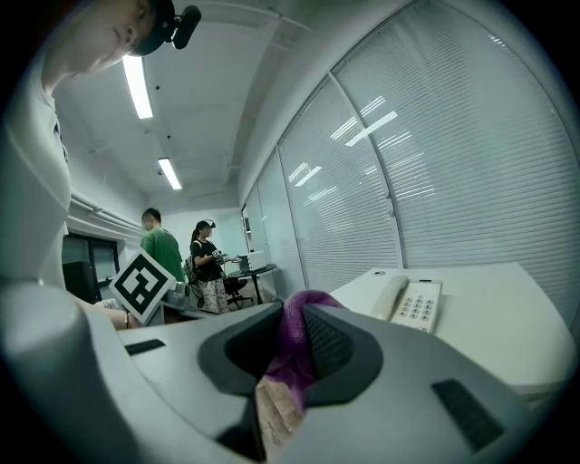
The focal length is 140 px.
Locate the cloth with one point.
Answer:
(294,350)

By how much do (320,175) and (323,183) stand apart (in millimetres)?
87

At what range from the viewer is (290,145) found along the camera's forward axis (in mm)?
1495

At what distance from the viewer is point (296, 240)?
1673 mm

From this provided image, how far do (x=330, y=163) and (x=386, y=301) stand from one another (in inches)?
41.62

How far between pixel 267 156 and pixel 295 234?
136.6cm

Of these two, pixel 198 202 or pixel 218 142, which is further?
pixel 198 202

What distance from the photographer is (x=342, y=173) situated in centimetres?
95.6

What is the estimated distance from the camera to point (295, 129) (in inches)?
52.91

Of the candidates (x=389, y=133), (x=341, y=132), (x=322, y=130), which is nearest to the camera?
(x=389, y=133)

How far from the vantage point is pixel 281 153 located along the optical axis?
1.709m

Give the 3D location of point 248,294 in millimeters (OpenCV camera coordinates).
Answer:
(-1053, 1458, 3129)

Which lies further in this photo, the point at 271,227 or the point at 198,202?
the point at 198,202

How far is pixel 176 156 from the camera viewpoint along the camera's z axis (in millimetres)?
2485

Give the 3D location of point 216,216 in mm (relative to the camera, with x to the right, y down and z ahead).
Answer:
(-2521, -618, 4218)

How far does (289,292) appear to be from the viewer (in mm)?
2103

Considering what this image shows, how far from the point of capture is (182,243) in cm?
362.7

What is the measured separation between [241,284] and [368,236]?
7.978 ft
